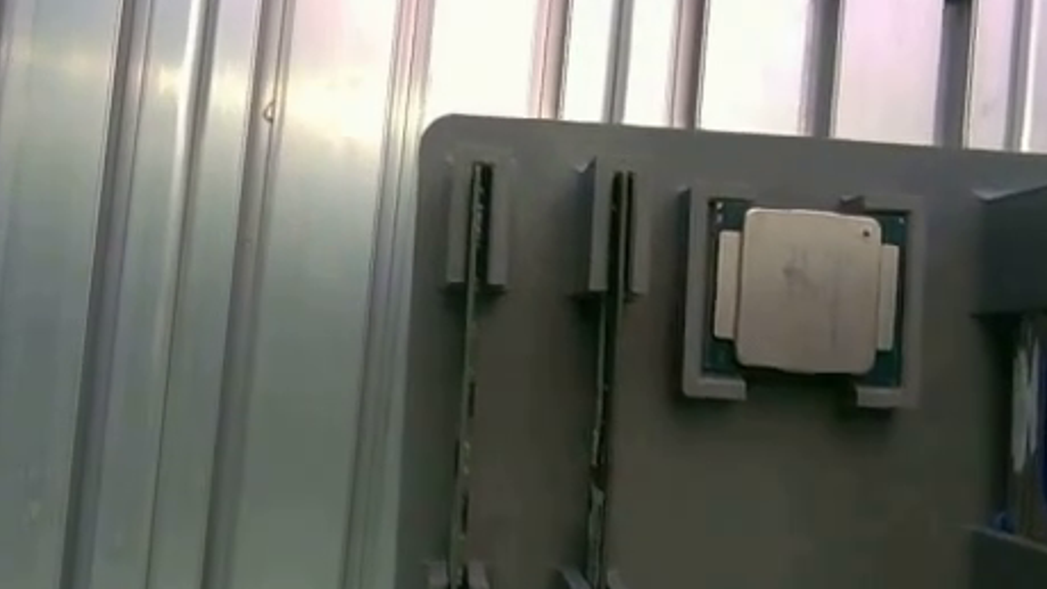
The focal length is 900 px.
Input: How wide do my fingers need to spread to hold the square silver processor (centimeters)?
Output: About 4.8 cm.
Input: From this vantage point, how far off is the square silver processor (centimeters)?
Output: 23.6 cm from the camera.
